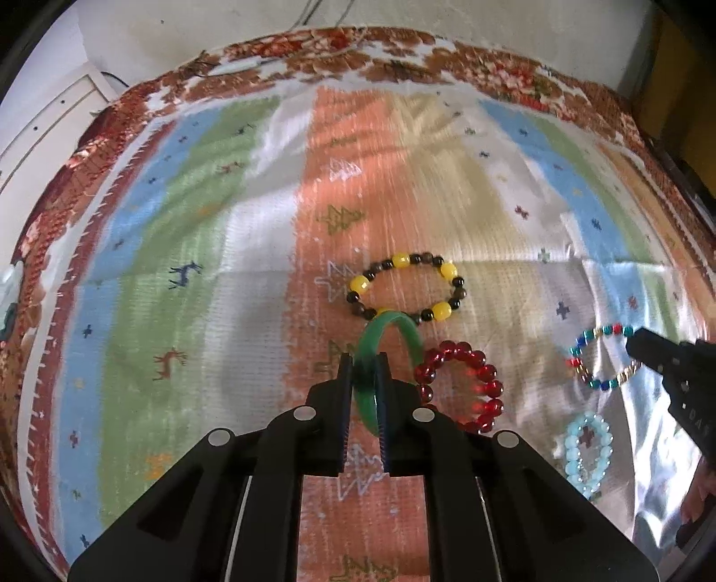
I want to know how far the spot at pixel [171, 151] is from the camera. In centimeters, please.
Approx. 32.0 centimeters
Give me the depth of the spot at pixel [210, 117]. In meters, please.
Approx. 0.369 meters
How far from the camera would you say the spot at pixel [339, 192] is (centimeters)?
Approx. 26.1 centimeters
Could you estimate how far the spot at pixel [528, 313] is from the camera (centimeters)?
Approx. 20.0 centimeters
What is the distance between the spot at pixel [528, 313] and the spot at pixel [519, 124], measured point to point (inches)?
Approx. 16.5 inches
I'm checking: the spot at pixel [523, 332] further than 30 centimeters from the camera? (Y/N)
N
